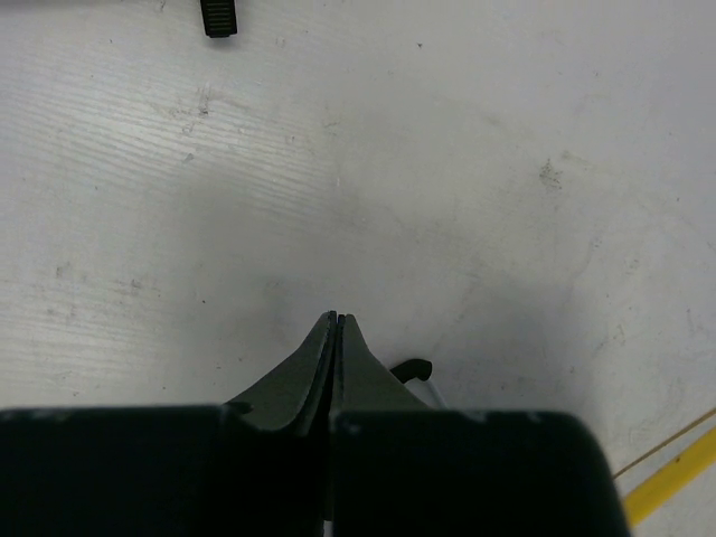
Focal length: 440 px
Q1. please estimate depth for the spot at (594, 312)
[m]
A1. 0.289

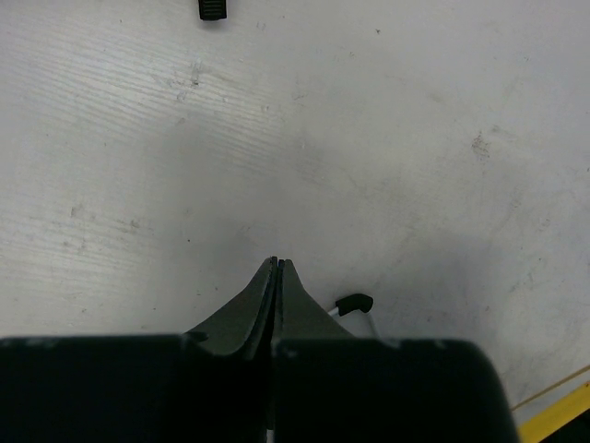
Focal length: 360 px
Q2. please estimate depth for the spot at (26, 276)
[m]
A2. 0.195

